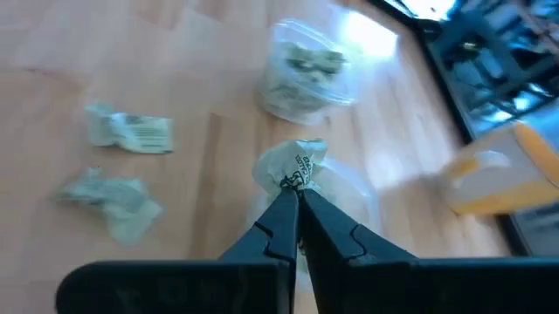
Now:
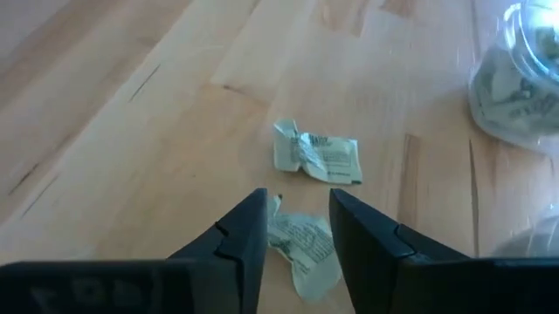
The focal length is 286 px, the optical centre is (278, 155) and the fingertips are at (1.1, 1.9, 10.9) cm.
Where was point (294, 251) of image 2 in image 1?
[110, 207]
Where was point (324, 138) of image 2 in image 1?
[136, 117]
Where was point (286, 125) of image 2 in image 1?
[100, 107]
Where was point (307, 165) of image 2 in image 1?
[119, 139]
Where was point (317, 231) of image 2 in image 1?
[130, 189]
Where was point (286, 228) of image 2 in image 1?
[100, 189]
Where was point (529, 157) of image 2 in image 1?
[295, 128]
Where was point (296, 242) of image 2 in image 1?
[113, 200]
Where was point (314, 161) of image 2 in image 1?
[127, 136]
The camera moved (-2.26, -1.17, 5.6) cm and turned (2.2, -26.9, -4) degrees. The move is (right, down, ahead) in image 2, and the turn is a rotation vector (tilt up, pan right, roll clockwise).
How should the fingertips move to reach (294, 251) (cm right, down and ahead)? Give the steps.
Match in image 1: (110, 207)
Lens distortion: small
Without the rotation = (110, 207) rotated by (-2.2, 26.9, 4) degrees = (257, 205)
Disparity in y = 205 - 251 = -46 px
Pixels from centre = 205 - 155 = 50 px
Depth = (focal length · move down - pixels from centre · move ahead) / disparity = (286 · (-1.17) - 50 · 5.6) / (-46) = (-334.62 - 280) / (-46) = -614.62 / (-46) = 13.4 cm
Right of the camera = (x - centre x) · depth / focal length = (294 - 278) · 13.4 / 286 = 0.7 cm
Down from the camera = (y - centre y) · depth / focal length = (251 - 155) · 13.4 / 286 = 4.5 cm
From the fingertips = (right, down, depth) - fingertips = (0.7, 4.5, 13.4) - (1.1, 1.9, 10.9) = (-0.4, 2.6, 2.5) cm
Would the fingertips close on that exact spot? no
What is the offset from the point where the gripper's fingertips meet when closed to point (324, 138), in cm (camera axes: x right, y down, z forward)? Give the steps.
Match in image 1: (136, 117)
Lens distortion: small
Without the rotation = (136, 117) rotated by (-2.2, 26.9, 4) degrees = (283, 127)
Disparity in x = 283 - 324 = -41 px
Pixels from centre = 283 - 278 = 5 px
Depth = (focal length · move right - pixels from centre · move ahead) / disparity = (286 · (-2.26) - 5 · 5.6) / (-41) = (-646.36 - 28) / (-41) = -674.36 / (-41) = 16.4 cm
Right of the camera = (x - centre x) · depth / focal length = (324 - 278) · 16.4 / 286 = 2.6 cm
Down from the camera = (y - centre y) · depth / focal length = (138 - 155) · 16.4 / 286 = -1.0 cm
From the fingertips = (right, down, depth) - fingertips = (2.6, -1.0, 16.4) - (1.1, 1.9, 10.9) = (1.5, -2.9, 5.5) cm
Would the fingertips close on that exact spot? no
